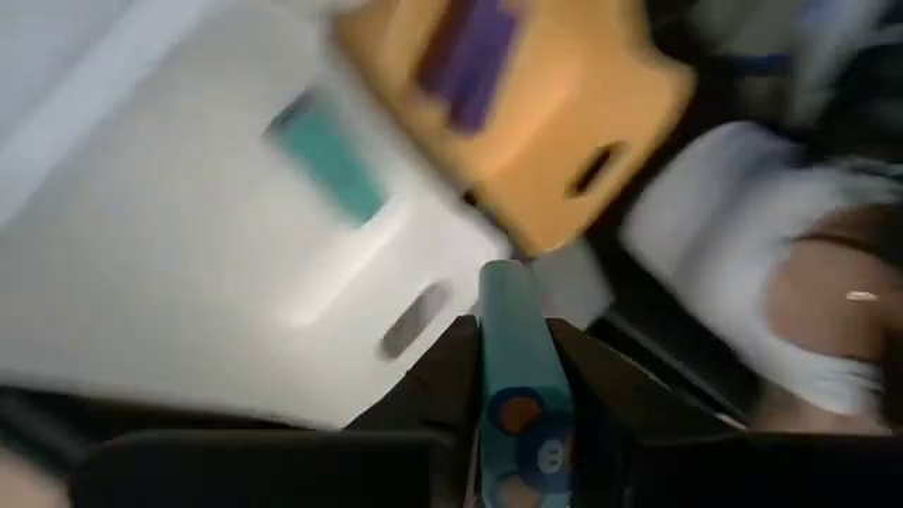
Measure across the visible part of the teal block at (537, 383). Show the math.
Physical size ≈ 1.3 cm
Endpoints: (483, 383), (569, 383)
Size in pixels = 569 − 483 = 86 px
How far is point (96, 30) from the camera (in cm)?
16.2
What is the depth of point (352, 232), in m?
0.28
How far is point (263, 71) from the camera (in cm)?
20.3
